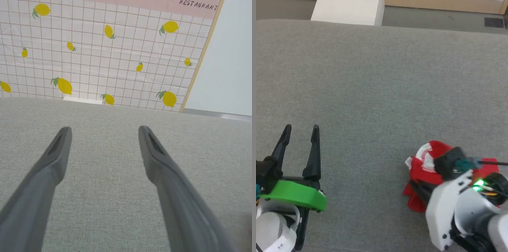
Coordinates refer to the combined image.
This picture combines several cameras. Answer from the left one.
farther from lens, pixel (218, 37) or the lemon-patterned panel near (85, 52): pixel (218, 37)
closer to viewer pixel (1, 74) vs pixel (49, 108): pixel (49, 108)
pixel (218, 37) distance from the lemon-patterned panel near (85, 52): 29.6 inches
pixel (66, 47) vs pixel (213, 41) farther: pixel (213, 41)
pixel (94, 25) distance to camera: 30.3 inches
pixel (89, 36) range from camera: 31.2 inches
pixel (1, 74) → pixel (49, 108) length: 27.6 inches
